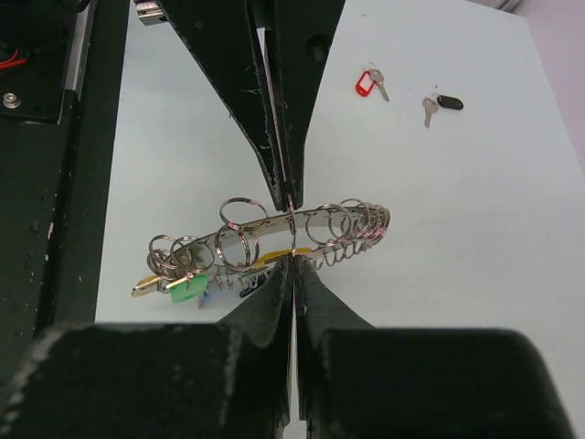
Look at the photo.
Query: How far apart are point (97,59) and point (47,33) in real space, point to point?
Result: About 4.8cm, straight-line.
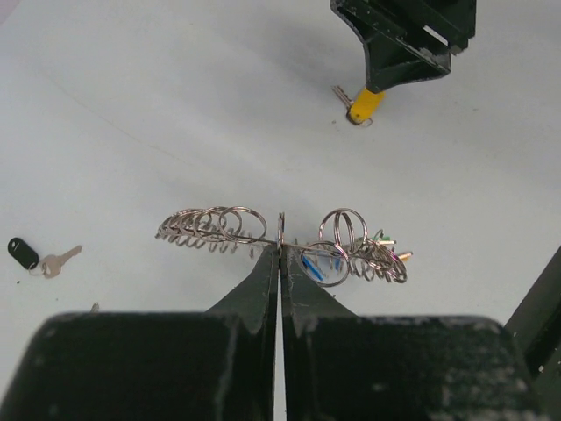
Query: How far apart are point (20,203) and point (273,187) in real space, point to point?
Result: About 31.2cm, straight-line.
